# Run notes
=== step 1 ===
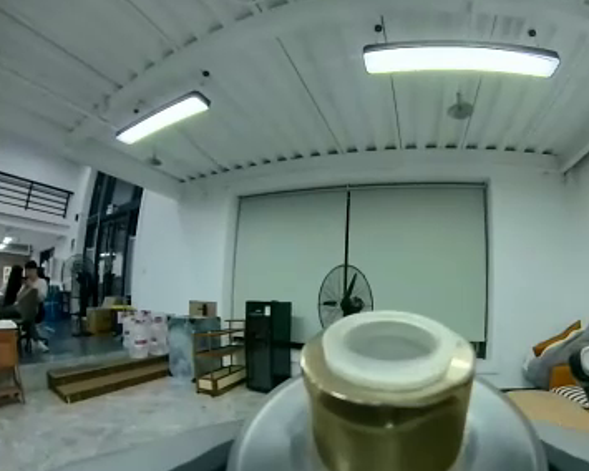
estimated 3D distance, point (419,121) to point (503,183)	1.28 metres.
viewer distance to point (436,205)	2.82 metres.
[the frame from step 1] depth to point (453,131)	2.36 metres.
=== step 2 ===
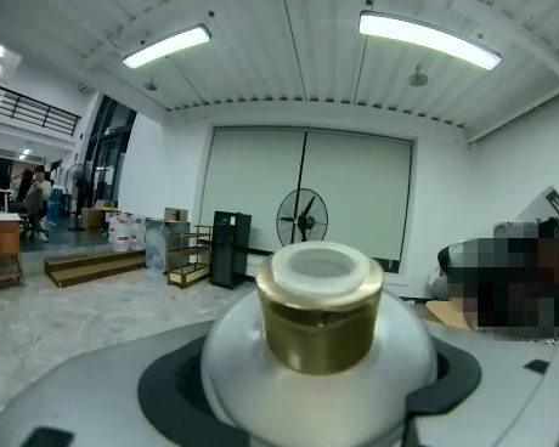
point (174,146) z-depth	3.40 metres.
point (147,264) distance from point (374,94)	4.40 metres.
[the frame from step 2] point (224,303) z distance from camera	2.17 metres.
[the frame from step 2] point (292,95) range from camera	2.54 metres.
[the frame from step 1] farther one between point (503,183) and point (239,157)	Point (239,157).
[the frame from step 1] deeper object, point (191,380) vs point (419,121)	Point (191,380).
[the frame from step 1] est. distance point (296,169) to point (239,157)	0.82 metres.
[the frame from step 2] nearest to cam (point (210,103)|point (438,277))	Point (438,277).
